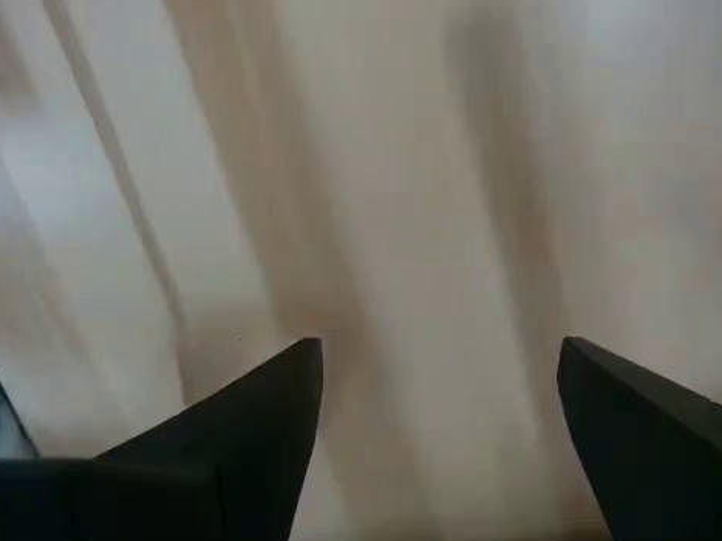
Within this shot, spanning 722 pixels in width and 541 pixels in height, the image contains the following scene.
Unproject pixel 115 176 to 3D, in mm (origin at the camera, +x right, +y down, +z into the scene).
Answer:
(-94, -36, 199)

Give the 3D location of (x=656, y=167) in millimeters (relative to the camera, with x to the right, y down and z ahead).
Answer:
(98, -34, 160)

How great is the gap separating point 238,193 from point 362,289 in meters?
0.06

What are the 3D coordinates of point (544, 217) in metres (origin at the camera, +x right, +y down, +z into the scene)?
(0.065, -0.019, 0.171)

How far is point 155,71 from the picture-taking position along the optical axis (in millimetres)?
184

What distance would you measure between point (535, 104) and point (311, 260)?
0.318 feet

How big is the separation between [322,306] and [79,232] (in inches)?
4.06

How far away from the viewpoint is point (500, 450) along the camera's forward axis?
20.1 centimetres

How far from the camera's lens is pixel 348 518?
0.740 ft

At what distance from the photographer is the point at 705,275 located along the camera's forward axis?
16.6cm

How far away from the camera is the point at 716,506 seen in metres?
0.06

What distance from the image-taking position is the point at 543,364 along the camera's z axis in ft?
0.61

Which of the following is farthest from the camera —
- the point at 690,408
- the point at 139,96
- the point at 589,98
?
the point at 139,96

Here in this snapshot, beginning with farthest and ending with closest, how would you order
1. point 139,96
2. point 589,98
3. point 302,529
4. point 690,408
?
1. point 302,529
2. point 139,96
3. point 589,98
4. point 690,408

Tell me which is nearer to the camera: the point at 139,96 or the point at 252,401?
the point at 252,401

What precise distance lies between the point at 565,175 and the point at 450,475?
13.0cm

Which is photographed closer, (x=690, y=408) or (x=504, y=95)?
(x=690, y=408)

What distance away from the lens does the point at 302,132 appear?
18.0 centimetres

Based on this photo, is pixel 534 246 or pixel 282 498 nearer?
pixel 282 498

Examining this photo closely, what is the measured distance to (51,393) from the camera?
0.24 m

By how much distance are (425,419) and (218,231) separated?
0.11 metres

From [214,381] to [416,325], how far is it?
0.299 feet

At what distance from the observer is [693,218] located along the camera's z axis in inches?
6.38
